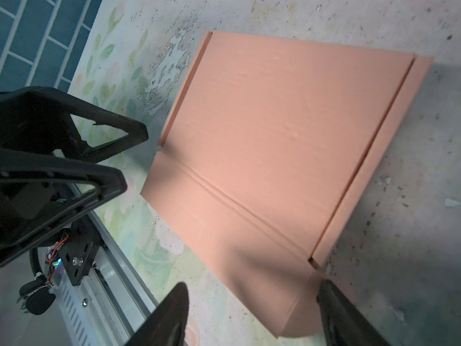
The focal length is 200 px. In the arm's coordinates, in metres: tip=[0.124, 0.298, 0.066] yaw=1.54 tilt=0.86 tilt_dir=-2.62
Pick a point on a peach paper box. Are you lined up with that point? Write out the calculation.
Peach paper box: pixel (288, 113)
Where the gripper would land if lowered vertically: (261, 285)
Offset right in the image: about 0.020 m
Offset up in the image: about 0.088 m
Image right, in the arm's axes = (cos(yaw), sin(yaw)) = (cos(1.54), sin(1.54)) = (0.031, 1.000)
Image up, in the arm's axes = (-sin(yaw), cos(yaw)) = (-1.000, 0.031)
Move = offset right * image right + offset up * image up = 0.020 * (0.031, 1.000) + 0.088 * (-1.000, 0.031) = (-0.087, 0.023) m
New position = tip + move = (0.124, 0.298) + (-0.087, 0.023) = (0.037, 0.321) m
Length of the move = sqrt((-0.087)^2 + 0.023^2) = 0.090 m
Lined up (within 0.02 m)? 0.090 >= 0.02, so no
